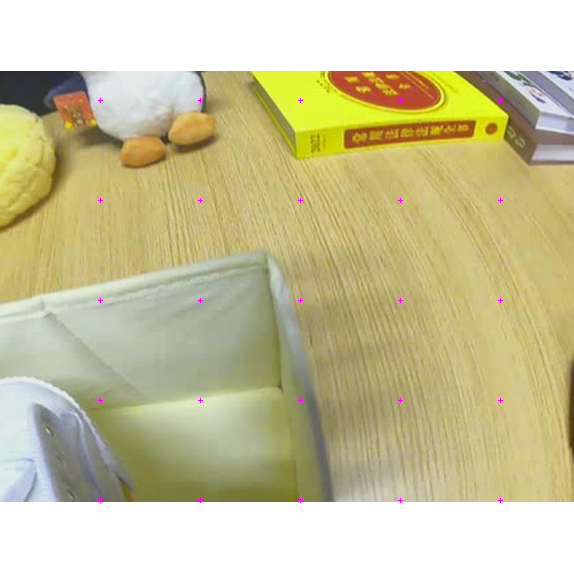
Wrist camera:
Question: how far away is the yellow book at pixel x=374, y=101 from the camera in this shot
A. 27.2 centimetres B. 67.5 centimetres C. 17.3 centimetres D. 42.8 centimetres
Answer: D. 42.8 centimetres

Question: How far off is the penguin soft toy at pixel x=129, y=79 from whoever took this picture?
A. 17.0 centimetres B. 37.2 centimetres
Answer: B. 37.2 centimetres

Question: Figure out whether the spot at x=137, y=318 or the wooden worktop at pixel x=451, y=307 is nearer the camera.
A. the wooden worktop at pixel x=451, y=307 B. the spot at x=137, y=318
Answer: B. the spot at x=137, y=318

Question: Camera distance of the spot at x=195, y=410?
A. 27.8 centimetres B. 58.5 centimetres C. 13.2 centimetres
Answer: A. 27.8 centimetres

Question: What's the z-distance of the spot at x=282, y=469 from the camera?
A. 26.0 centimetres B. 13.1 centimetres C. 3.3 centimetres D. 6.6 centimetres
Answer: A. 26.0 centimetres

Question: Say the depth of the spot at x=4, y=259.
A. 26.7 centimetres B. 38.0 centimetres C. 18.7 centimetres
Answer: B. 38.0 centimetres

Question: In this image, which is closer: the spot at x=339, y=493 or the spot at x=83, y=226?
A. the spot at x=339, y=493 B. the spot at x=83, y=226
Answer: A. the spot at x=339, y=493

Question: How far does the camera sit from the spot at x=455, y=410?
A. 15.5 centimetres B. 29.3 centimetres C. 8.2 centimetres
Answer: B. 29.3 centimetres

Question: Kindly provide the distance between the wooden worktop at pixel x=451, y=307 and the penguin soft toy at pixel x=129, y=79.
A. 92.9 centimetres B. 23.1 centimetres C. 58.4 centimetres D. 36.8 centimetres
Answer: D. 36.8 centimetres

